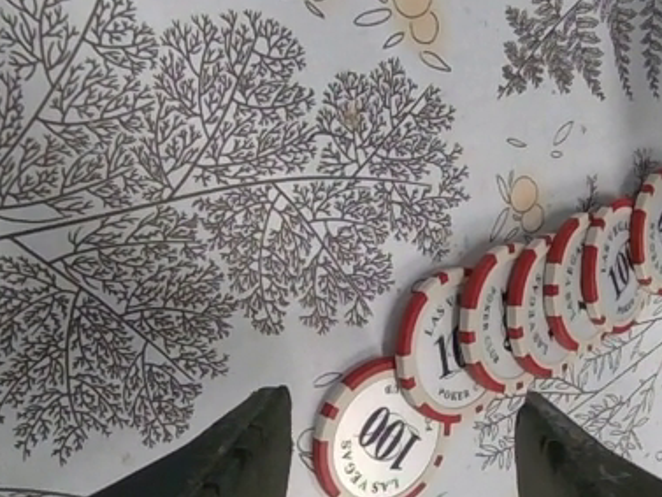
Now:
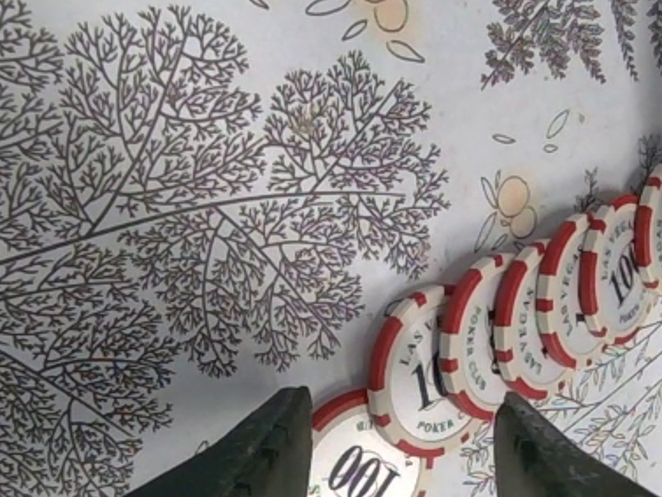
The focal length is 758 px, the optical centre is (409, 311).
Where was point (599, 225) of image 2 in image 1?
[599, 223]
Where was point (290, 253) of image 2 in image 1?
[333, 229]
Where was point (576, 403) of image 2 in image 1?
[577, 389]
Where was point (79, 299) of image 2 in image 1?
[158, 254]
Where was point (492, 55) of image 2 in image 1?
[508, 69]
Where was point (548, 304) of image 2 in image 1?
[554, 289]
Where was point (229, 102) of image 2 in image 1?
[288, 94]
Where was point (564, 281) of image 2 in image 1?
[568, 271]
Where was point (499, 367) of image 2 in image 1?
[511, 344]
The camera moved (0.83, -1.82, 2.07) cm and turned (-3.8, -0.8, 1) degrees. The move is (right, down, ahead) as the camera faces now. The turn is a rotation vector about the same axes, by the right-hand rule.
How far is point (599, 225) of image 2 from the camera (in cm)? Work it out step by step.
Match in image 1: (599, 223)
Lens distortion: small
Corrected for the turn = (599, 223) rotated by (3.8, 0.8, -1) degrees = (610, 168)
Shift in y = 168 - 225 = -57 px
Pixels from centre = 168 - 311 = -143 px
Depth = (focal length × move down - pixels from centre × move ahead) / shift = (758 × (-1.82) - (-143) × 2.07) / (-57) = (-1379.56 - (-296.01)) / (-57) = -1083.55 / (-57) = 19.0 cm
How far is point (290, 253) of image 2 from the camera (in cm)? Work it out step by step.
Match in image 1: (333, 229)
Lens distortion: small
Corrected for the turn = (333, 229) rotated by (3.8, 0.8, -1) degrees = (341, 179)
Shift in y = 179 - 253 = -74 px
Pixels from centre = 179 - 311 = -132 px
Depth = (focal length × move down - pixels from centre × move ahead) / shift = (758 × (-1.82) - (-132) × 2.07) / (-74) = (-1379.56 - (-273.24)) / (-74) = -1106.32 / (-74) = 15.0 cm
